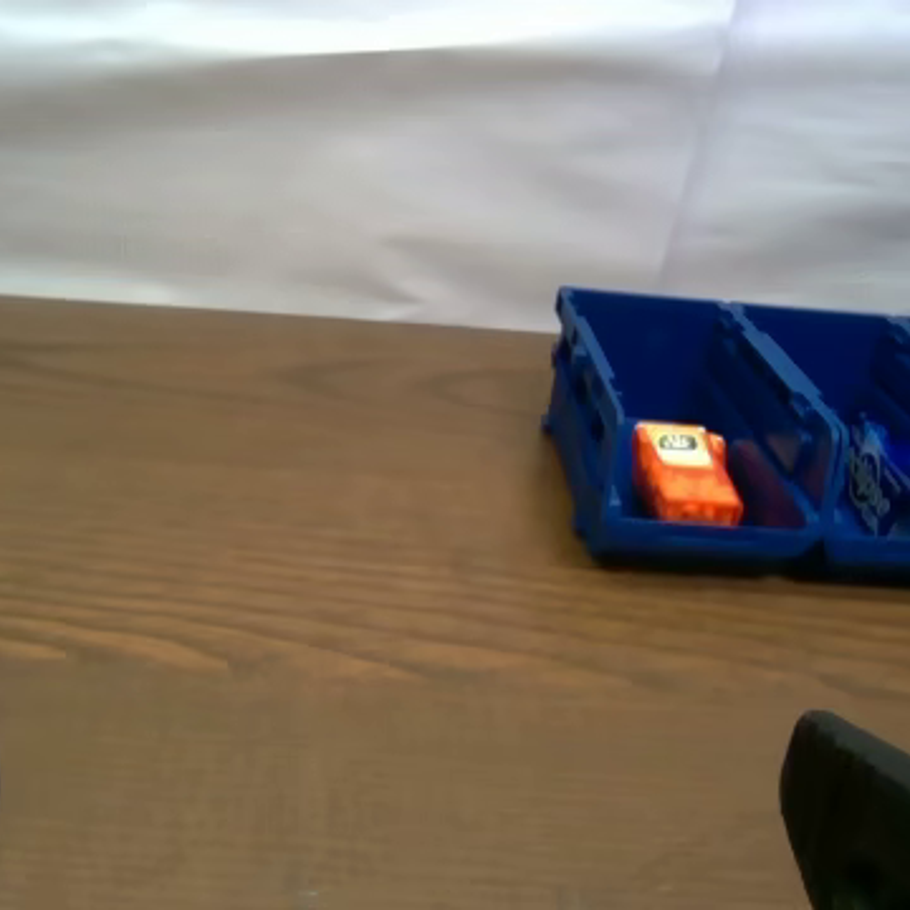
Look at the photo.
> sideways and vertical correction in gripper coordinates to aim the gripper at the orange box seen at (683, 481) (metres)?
0.126 m right and 0.103 m down.
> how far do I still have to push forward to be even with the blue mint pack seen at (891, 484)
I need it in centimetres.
About 29.3 cm.
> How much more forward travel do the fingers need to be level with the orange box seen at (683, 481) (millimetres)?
About 269 mm.
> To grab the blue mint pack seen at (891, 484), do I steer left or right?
Right.
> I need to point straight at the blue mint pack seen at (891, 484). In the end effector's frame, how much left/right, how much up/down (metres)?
0.234 m right and 0.114 m down.
